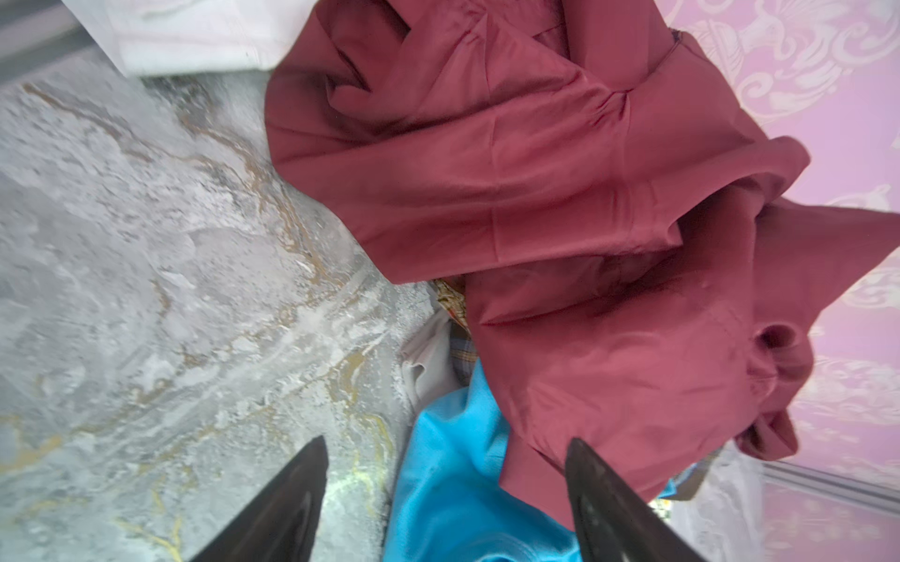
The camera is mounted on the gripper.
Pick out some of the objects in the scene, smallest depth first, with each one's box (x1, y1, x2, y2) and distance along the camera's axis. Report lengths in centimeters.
- white cloth: [63, 0, 315, 76], 14.5 cm
- dark red cloth: [265, 0, 900, 526], 18.1 cm
- bright blue cloth: [383, 362, 581, 562], 20.2 cm
- white cloth: [400, 310, 462, 413], 21.8 cm
- plaid cloth: [450, 323, 478, 386], 23.1 cm
- white cloth: [670, 442, 765, 562], 53.1 cm

